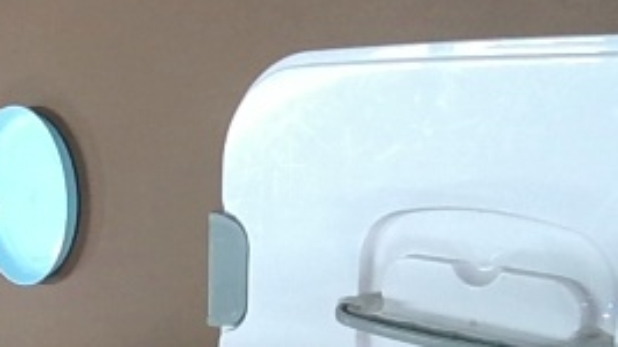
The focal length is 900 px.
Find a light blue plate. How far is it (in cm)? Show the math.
Pixel: (24, 183)
Opposite edges: (25, 107), (25, 283)
Size in pixels = 283 - 107 = 176 px
True size ≈ 18.6 cm
Depth = focal length · true size / size in pixels = 900 · 18.6 / 176 = 95.1 cm
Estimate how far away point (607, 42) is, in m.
0.339
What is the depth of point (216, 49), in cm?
71.6
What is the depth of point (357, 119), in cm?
43.1
